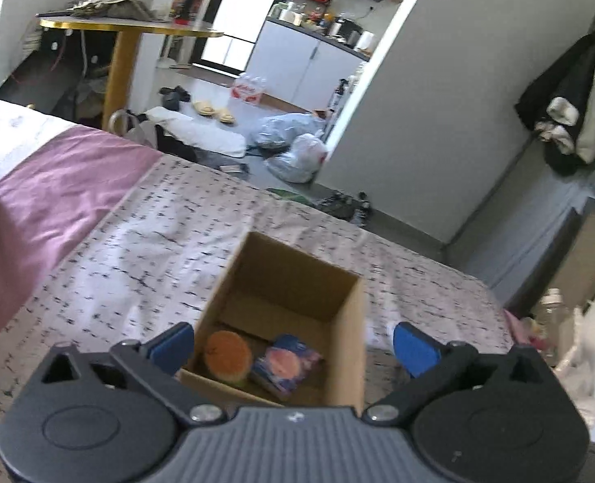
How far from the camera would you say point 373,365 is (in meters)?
0.39

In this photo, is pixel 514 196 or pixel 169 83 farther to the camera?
pixel 169 83

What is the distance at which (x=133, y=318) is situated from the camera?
0.30 m

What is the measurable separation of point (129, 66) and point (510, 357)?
0.99 metres

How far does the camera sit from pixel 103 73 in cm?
99.2

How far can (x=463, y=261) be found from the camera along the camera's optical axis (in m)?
1.52

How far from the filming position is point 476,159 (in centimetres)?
136.3

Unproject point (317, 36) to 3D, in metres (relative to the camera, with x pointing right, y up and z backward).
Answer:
(0.164, 1.659, -2.033)

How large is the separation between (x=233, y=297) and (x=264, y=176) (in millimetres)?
1224

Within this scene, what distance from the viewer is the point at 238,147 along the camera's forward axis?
5.296 ft

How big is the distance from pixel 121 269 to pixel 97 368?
12.34 inches

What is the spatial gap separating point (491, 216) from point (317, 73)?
1737 millimetres

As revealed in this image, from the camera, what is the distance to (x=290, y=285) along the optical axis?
38.0 cm

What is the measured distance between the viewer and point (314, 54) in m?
2.12

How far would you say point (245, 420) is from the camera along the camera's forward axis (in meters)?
0.06

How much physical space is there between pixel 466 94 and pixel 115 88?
144.5 centimetres

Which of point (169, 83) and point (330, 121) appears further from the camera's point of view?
point (169, 83)

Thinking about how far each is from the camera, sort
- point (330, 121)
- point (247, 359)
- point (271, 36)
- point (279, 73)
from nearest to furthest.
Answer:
1. point (247, 359)
2. point (330, 121)
3. point (271, 36)
4. point (279, 73)

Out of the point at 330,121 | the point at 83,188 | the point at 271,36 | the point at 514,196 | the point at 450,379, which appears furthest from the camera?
the point at 271,36

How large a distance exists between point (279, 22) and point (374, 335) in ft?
8.07

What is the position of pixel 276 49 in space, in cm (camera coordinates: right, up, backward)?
(-16.9, 158.3, -212.5)

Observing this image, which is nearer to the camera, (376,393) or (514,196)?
(376,393)

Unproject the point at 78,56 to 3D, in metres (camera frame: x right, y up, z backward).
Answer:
(-0.801, 0.695, -0.737)
